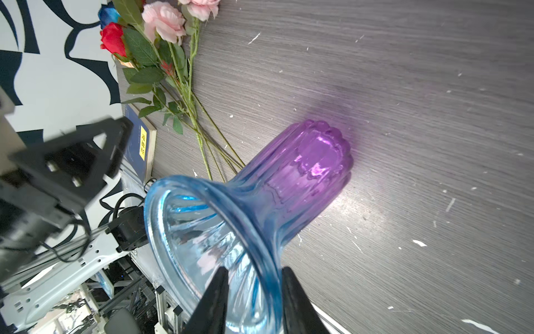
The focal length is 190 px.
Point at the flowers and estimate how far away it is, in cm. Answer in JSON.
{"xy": [163, 21], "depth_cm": 30.4}
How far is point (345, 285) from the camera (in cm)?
30.8
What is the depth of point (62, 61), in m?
0.465
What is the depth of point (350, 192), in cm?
26.1
